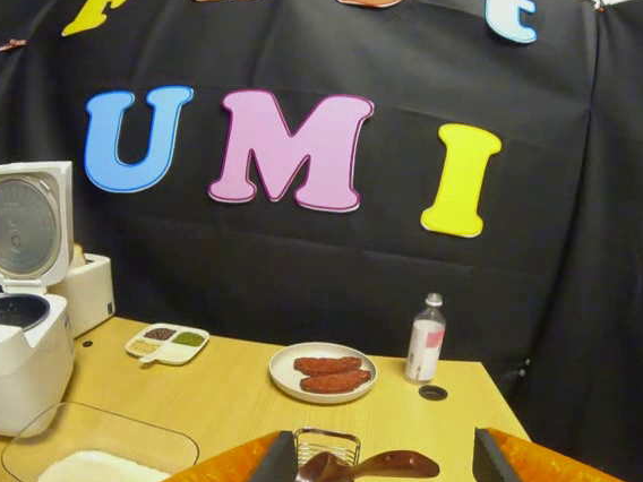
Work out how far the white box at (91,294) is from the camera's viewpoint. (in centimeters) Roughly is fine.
The white box at (91,294) sits about 72 cm away.

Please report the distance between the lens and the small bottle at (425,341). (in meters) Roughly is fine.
I'd estimate 0.61 m.

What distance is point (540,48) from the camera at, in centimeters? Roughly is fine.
Somewhere near 82 cm.

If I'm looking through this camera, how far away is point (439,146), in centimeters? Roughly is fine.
About 84 cm from the camera.

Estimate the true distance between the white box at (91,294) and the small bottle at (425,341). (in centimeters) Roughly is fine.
It comes to 74 cm.

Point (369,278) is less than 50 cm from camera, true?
nope

